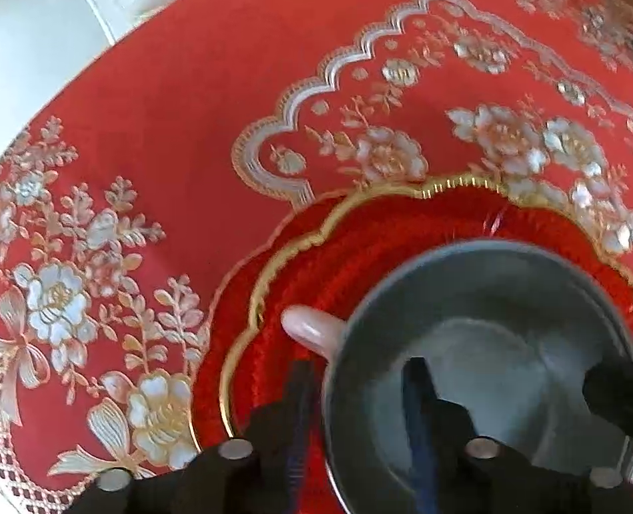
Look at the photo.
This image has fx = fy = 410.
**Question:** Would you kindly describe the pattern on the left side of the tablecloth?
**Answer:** It has pale and gold flowers with leafy sprigs and ribbon bows on a red background.

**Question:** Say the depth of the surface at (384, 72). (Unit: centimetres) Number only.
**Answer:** 27.5

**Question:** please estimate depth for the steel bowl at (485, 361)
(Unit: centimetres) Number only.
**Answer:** 13.6

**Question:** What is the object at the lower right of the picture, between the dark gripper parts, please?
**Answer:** A round grey pot or bowl

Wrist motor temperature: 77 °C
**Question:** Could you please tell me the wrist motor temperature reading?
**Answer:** 77 °C

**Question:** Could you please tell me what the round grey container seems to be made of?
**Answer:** It seems to be made of metal.

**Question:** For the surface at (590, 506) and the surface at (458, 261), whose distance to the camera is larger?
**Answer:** surface at (458, 261)

